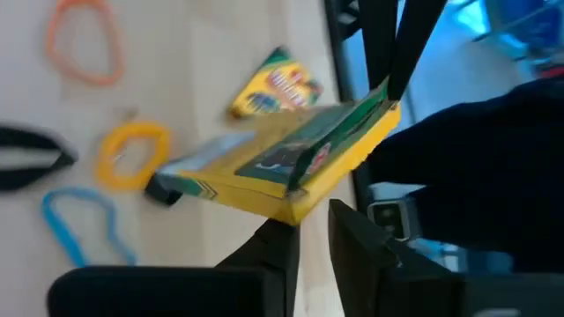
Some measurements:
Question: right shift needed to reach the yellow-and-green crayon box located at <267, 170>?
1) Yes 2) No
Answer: 2

